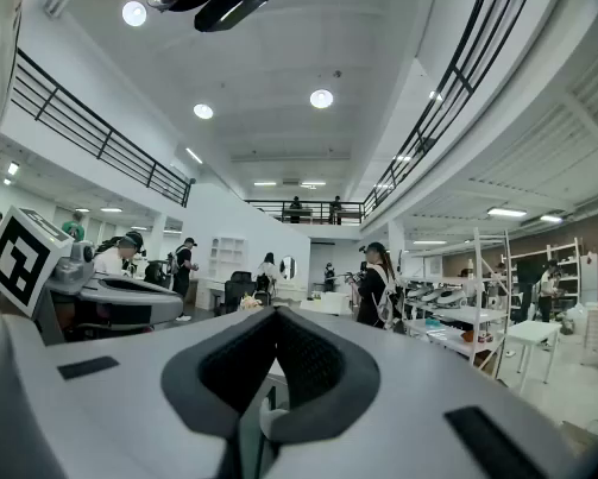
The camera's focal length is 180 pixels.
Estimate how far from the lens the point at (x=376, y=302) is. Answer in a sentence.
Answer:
I'd say 1.77 m.
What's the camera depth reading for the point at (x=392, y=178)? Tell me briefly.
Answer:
Approximately 3.91 m.
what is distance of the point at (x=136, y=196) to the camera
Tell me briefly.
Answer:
Roughly 3.14 m from the viewpoint.
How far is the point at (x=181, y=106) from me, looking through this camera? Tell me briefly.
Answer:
3.89 m, roughly.
